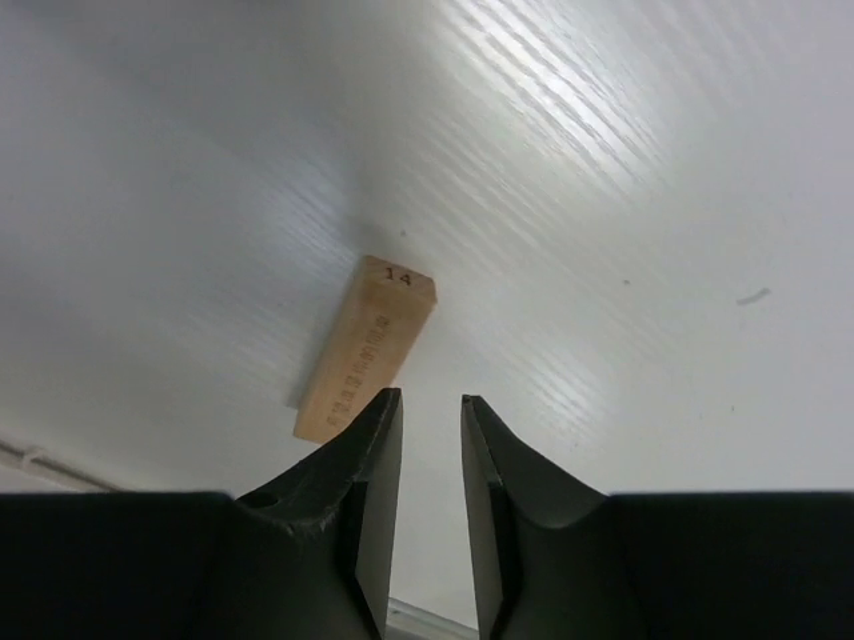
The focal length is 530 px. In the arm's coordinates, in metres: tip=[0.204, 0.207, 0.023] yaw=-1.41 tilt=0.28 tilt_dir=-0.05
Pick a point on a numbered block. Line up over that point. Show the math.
Numbered block: pixel (363, 350)
Spot straight below the gripper: (422, 344)
Gap right in the picture ≈ -0.019 m
Gap up in the picture ≈ -0.001 m
Picture right, in the arm's axes = (cos(yaw), sin(yaw)) = (cos(-1.41), sin(-1.41)) = (0.160, -0.987)
Picture up, in the arm's axes = (-sin(yaw), cos(yaw)) = (0.987, 0.160)
Move = gap right × picture right + gap up × picture up = -0.019 × (0.160, -0.987) + (-0.001) × (0.987, 0.160) = (-0.004, 0.019) m
New position = tip + move = (0.204, 0.207) + (-0.004, 0.019) = (0.200, 0.226) m
Distance to move = √((-0.004)² + 0.019²) = 0.019 m
Lined up already (within 0.02 m)? 0.019 < 0.02, so yes
